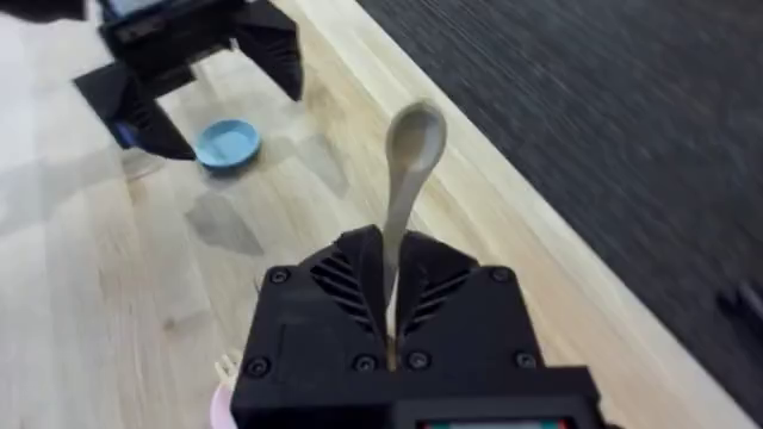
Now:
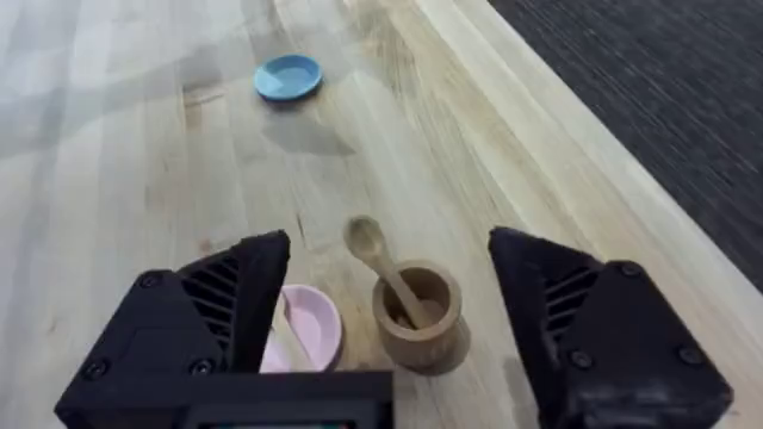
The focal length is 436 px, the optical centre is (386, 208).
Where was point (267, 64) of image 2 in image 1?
[204, 132]
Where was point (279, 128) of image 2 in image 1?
[225, 195]
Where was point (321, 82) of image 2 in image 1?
[260, 146]
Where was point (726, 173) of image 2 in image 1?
[625, 159]
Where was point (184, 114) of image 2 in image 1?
[128, 193]
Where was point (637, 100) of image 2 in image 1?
[545, 99]
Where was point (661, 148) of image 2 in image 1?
[570, 142]
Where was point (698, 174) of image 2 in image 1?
[602, 163]
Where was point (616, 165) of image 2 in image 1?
[527, 203]
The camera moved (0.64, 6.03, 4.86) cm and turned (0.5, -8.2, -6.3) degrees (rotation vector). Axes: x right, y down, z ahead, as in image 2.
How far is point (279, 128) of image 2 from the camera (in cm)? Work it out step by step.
In image 1: (225, 195)
Lens distortion: small
With the camera's turn undone = (225, 195) rotated by (-0.5, 8.2, 6.3) degrees = (295, 186)
Disparity in y = 186 - 128 = 58 px
Pixels from centre = 186 - 208 = -22 px
Depth = (focal length * move down - pixels from centre * move ahead) / disparity = (436 * 6.03 - (-22) * 4.86) / 58 = (2629.08 - (-106.92)) / 58 = 2736 / 58 = 47.2 cm
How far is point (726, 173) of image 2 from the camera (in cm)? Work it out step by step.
In image 1: (625, 159)
Lens distortion: small
With the camera's turn undone = (625, 159) rotated by (-0.5, 8.2, 6.3) degrees = (718, 191)
Disparity in y = 191 - 173 = 18 px
Pixels from centre = 191 - 208 = -17 px
Depth = (focal length * move down - pixels from centre * move ahead) / disparity = (436 * 6.03 - (-17) * 4.86) / 18 = (2629.08 - (-82.62)) / 18 = 2711.7 / 18 = 150.6 cm
